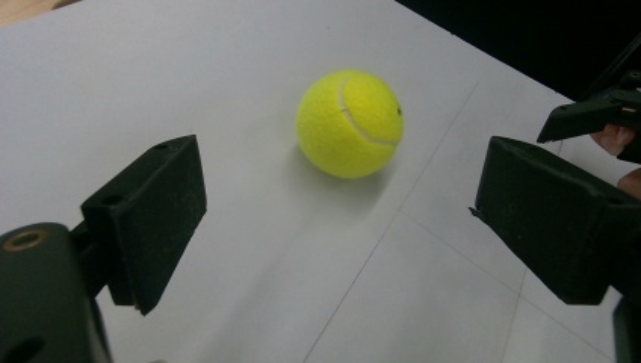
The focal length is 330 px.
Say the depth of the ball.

It's roughly 7.0 in from the lens.

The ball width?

It's about 2.4 in across.

